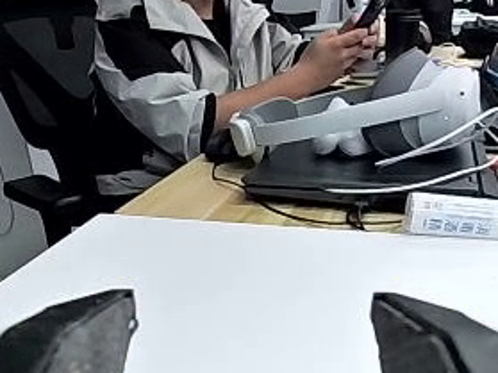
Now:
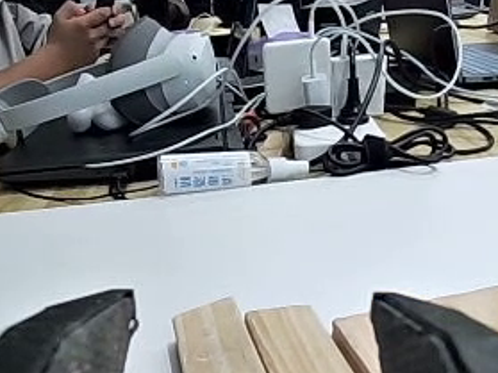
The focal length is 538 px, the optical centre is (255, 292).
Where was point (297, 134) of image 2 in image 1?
out of view
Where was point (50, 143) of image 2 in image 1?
[292, 162]
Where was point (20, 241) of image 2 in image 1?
[262, 257]
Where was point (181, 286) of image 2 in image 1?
hidden
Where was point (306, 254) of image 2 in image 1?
out of view
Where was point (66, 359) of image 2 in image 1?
on the gripper
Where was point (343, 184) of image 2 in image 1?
out of view
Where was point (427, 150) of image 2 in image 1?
out of view
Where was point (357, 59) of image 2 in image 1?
out of view
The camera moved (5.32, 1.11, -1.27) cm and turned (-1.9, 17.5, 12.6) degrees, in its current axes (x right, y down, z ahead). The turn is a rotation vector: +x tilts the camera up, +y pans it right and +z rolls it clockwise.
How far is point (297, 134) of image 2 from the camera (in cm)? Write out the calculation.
Same point in image 1: out of view, so can't triangulate
Depth by eye ≈ 56.1 cm
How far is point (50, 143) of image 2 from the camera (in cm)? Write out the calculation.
Same point in image 1: (292, 162)
Lens distortion: small
With the camera's turn undone = (292, 162) rotated by (1.9, -17.5, -12.6) degrees = (93, 152)
Disparity in x = 93 − 50 = 43 px
Pixels from centre = 93 − 255 = -162 px
Depth = (focal length × move right − pixels from centre × move ahead) ÷ disparity = (538 × 5.32 − (-162) × (-1.27)) ÷ 43 = (2862.16 − 205.74) ÷ 43 = 2656.42 ÷ 43 = 61.8 cm
